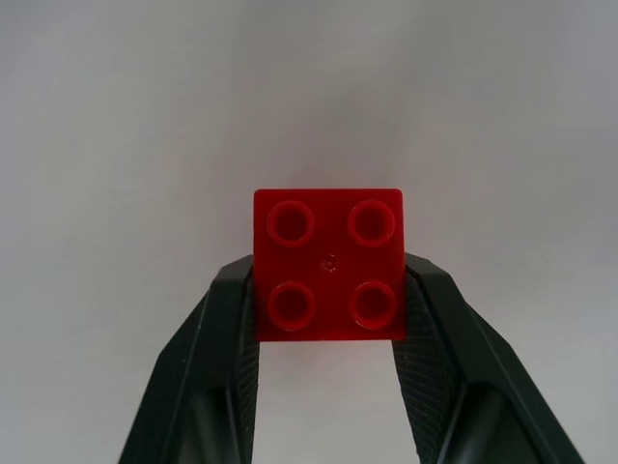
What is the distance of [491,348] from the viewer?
62mm

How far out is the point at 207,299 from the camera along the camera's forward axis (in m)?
0.072

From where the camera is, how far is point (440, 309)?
0.068 m

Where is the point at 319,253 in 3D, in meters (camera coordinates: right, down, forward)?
(0.003, 0.005, 0.079)

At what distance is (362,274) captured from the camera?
0.079m

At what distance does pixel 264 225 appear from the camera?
0.260ft

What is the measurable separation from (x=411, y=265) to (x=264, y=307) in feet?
0.107

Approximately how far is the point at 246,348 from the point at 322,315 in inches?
0.71

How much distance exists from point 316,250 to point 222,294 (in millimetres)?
21

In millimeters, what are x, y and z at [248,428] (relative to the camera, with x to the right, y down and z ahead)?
(-10, 37, 70)

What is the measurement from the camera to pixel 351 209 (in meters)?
0.078

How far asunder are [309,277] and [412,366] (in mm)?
28

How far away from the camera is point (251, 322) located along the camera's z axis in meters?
0.075

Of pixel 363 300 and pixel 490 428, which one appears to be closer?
pixel 490 428

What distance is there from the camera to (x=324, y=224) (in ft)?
0.259

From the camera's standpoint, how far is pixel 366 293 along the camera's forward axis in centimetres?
7.9

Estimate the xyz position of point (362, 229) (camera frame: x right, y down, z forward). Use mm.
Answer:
(12, 0, 79)

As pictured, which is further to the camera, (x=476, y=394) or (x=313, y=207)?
(x=313, y=207)

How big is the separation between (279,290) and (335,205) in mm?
21

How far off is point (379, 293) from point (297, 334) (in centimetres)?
1.9
